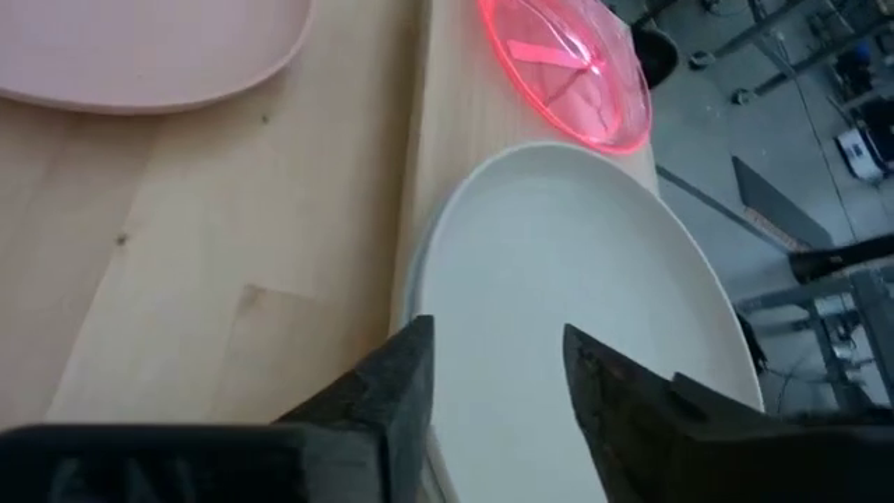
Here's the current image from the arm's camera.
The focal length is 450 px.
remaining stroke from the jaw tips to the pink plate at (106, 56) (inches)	4.0
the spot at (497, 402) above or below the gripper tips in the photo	below
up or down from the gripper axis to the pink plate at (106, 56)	up
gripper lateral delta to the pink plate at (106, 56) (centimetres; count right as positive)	-14.8
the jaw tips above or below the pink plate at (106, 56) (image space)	below
